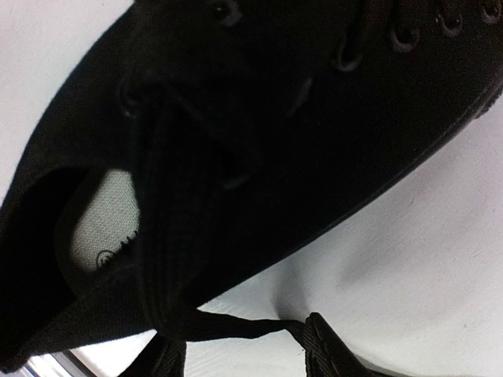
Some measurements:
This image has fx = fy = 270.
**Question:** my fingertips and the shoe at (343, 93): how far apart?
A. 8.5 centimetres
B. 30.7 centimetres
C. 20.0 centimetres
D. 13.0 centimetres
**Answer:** A.

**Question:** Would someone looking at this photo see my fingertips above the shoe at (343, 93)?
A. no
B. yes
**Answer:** A.

